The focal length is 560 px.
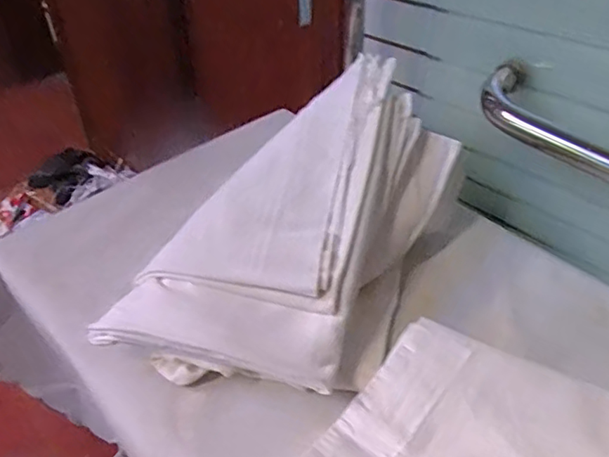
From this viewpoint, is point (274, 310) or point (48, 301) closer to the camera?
point (274, 310)

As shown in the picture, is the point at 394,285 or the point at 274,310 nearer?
the point at 274,310

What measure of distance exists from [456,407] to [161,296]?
214 mm

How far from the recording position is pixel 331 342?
15.17 inches

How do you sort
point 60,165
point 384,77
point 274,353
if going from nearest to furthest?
point 274,353 → point 384,77 → point 60,165

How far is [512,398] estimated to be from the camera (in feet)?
1.228

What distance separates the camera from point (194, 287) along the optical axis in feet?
1.292

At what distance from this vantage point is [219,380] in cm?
40.6

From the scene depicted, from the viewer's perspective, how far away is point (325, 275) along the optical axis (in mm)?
401

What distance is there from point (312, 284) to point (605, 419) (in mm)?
211

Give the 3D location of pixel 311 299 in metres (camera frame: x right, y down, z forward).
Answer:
(0.005, 0.050, 0.396)

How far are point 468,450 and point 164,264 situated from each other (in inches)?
9.56

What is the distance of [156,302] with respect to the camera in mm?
390

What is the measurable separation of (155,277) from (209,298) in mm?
43

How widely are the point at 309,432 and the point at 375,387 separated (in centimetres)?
5.5

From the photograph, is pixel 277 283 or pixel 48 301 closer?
pixel 277 283

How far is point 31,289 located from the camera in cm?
49.6

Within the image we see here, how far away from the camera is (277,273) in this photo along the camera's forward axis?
0.401m

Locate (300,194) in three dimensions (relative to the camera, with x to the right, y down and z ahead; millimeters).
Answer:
(-3, -26, 436)

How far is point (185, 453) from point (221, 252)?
140mm

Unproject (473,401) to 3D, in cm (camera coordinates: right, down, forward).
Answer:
(11.3, 11.5, 37.5)

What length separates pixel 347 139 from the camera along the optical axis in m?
0.458

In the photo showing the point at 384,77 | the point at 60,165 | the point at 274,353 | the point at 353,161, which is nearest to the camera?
the point at 274,353
